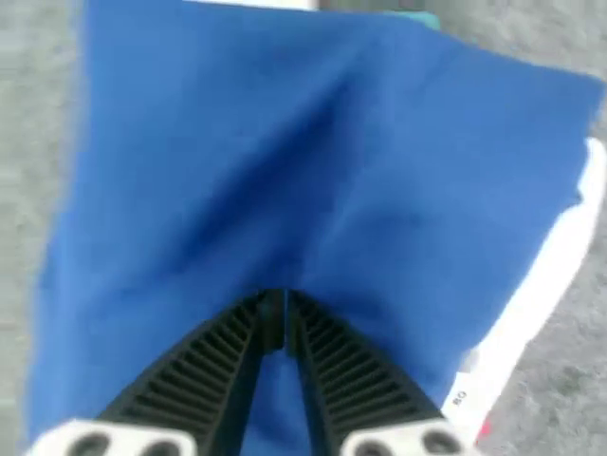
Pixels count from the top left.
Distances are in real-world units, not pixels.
Prompt: Between the point at 26,156 and the point at 260,193, how far is it? A rough figure will do.
Response: 15cm

Prompt: Compute the depth of the point at 285,216 in camera coordinates. A rough figure will do.
Response: 15cm

Prompt: Is it the case that the point at 26,156 is closer to the camera than the blue shirt seen at 285,171? True or false?
Response: false

Prompt: Depth of the point at 203,160 from the viewer? A rough figure will do.
Response: 14cm

